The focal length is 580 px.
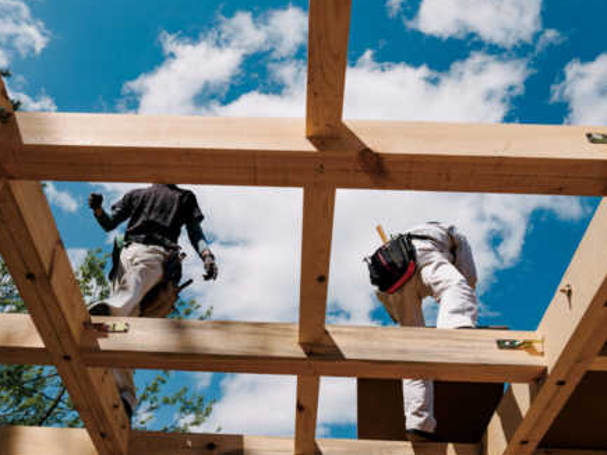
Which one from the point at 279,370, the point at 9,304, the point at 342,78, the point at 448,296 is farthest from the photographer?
the point at 9,304

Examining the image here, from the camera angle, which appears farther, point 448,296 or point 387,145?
point 448,296

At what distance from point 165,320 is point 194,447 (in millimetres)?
947

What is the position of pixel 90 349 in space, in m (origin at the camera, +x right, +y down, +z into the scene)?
(-0.83, 0.47, 2.21)

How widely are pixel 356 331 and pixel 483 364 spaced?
1.60 ft

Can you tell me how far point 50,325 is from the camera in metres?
2.08

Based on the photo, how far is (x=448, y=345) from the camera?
2234mm

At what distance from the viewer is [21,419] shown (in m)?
9.28

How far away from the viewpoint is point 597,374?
2600mm

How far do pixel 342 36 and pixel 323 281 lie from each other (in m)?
0.82

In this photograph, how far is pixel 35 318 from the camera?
2.05 meters

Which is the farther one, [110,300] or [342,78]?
[110,300]

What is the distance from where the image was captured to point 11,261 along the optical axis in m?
1.82

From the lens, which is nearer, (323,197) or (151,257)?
(323,197)

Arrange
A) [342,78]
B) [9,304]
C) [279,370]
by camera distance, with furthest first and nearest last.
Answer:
[9,304], [279,370], [342,78]

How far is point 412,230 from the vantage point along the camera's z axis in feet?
10.4

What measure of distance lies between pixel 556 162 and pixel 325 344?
1079 millimetres

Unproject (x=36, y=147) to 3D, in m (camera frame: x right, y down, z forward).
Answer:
(-0.73, -0.22, 1.56)

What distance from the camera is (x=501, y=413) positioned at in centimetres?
266

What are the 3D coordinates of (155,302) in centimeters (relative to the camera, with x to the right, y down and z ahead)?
(-82, 41, 317)

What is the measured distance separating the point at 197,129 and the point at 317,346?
102 centimetres

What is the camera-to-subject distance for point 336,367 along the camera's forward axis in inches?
87.6

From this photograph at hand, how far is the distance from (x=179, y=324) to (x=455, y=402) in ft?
5.47
